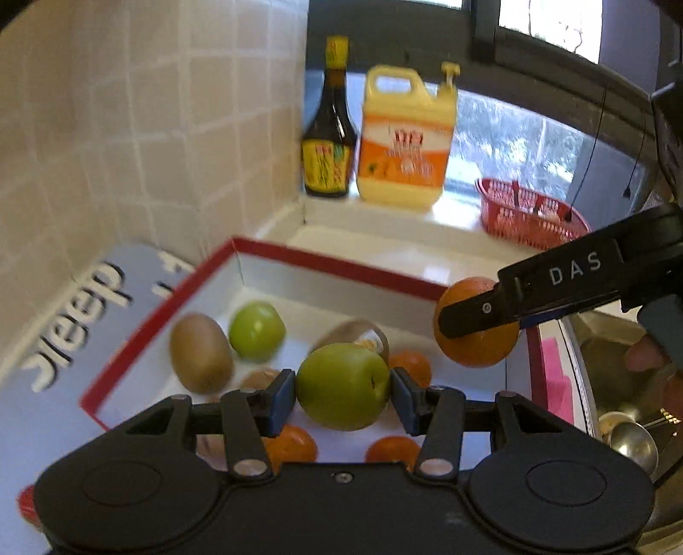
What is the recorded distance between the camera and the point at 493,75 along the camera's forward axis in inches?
14.24

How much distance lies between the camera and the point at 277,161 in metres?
0.407

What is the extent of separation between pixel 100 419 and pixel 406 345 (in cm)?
27.4

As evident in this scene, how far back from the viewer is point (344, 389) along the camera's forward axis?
0.129 m

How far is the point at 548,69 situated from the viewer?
0.323m

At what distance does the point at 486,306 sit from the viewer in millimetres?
155

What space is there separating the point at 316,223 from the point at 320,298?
0.238m

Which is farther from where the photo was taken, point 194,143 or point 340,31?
point 340,31

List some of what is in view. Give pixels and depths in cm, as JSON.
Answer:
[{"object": "red basket", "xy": [529, 218], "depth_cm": 41.0}, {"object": "yellow-orange jug", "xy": [406, 137], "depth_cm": 42.0}, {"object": "green apple", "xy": [342, 387], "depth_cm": 12.9}, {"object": "brown fruit", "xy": [350, 333], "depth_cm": 24.5}, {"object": "dark sauce bottle", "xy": [329, 128], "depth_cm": 43.6}, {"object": "blue mat", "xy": [73, 308], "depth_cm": 26.4}]

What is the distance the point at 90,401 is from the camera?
0.534ft

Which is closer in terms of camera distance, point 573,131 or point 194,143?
point 194,143

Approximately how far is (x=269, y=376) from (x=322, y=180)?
35.6cm

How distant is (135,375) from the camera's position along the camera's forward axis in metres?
0.210

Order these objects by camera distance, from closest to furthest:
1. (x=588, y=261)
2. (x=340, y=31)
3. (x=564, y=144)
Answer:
(x=588, y=261) < (x=340, y=31) < (x=564, y=144)

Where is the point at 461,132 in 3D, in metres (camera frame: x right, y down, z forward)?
(0.214, -0.298, 0.491)

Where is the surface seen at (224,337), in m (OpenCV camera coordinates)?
(-0.095, 0.031, 0.247)

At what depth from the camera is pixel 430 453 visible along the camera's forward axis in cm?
6.6

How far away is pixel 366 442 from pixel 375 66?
1.620 ft
